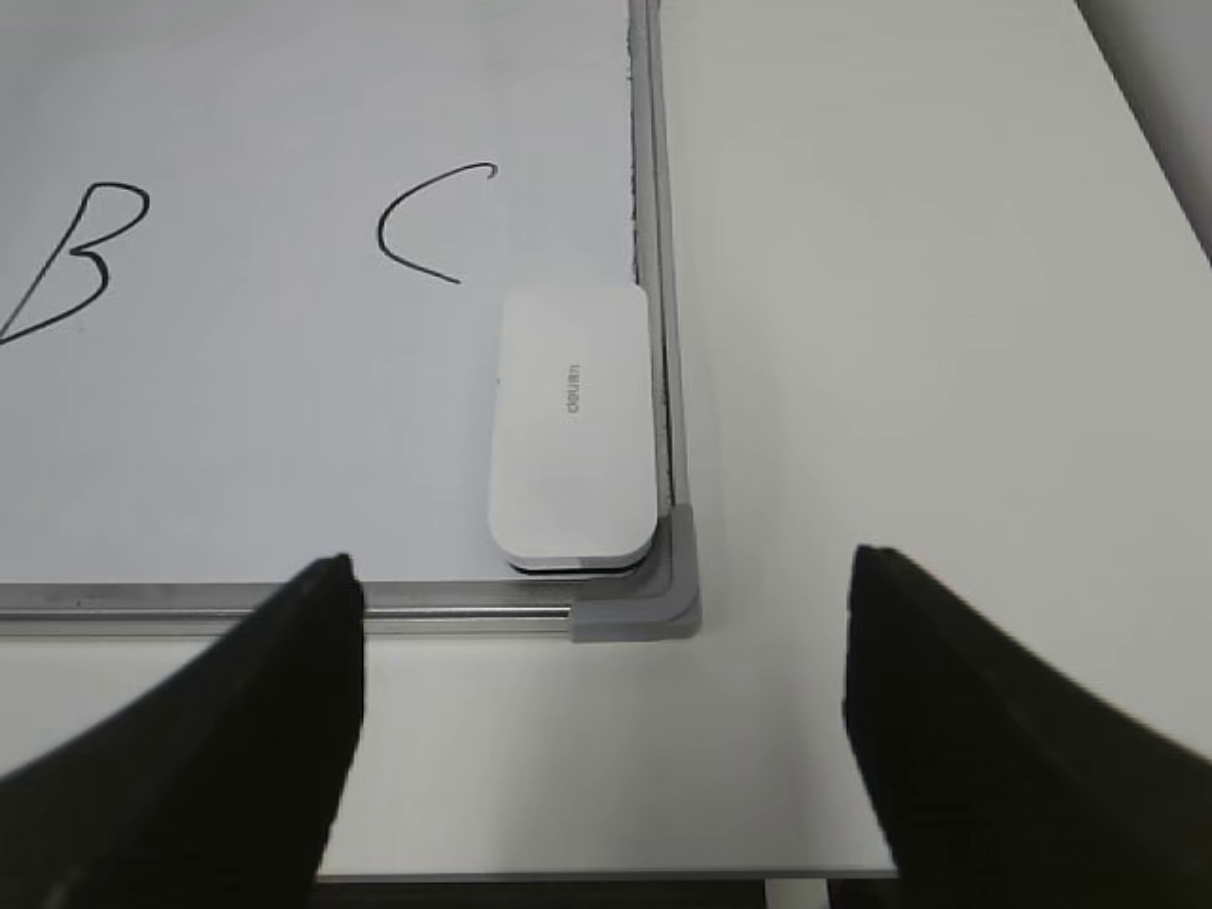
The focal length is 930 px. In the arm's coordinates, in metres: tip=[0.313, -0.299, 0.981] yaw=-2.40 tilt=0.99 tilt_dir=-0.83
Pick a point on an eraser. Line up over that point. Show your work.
Eraser: at (570, 427)
Where the gripper would land: (586, 847)
Gap right in the picture ≈ -0.006 m
Gap up in the picture ≈ 0.138 m
Picture right, in the arm's axes = (cos(yaw), sin(yaw)) = (cos(-2.40), sin(-2.40)) = (-0.737, -0.675)
Picture up, in the arm's axes = (-sin(yaw), cos(yaw)) = (0.675, -0.737)
Move = gap right × picture right + gap up × picture up = -0.006 × (-0.737, -0.675) + 0.138 × (0.675, -0.737) = (0.098, -0.098) m
Goal = tip + move = (0.313, -0.299) + (0.098, -0.098) = (0.411, -0.397) m
Distance to move = √(0.098² + (-0.098)²) = 0.139 m
Already lined up (within 0.02 m)? 0.139 ≥ 0.02, so no
